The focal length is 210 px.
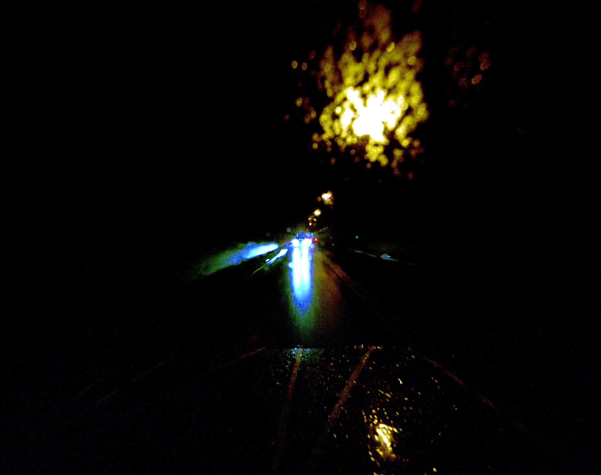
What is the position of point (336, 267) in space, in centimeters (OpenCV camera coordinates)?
(184, 148, 1110)

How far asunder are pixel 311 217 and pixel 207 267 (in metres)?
29.7

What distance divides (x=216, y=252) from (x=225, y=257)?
101cm

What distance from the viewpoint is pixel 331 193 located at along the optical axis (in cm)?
1659

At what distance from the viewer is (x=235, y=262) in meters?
10.9

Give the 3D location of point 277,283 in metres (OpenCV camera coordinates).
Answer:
(-0.90, 1.62, 7.90)

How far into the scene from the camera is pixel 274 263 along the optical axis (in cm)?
1411

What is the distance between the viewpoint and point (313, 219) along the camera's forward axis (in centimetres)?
3867

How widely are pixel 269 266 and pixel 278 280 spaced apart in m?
4.18

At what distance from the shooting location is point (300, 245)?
34.5 meters

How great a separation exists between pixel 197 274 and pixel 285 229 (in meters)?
35.7

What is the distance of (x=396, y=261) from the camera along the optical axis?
12.1 metres

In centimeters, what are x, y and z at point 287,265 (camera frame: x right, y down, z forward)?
(-83, 155, 1268)

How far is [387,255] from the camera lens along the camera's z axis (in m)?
15.4

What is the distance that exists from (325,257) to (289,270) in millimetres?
6232

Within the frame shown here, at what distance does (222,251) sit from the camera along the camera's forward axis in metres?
9.48

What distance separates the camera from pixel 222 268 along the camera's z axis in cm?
913
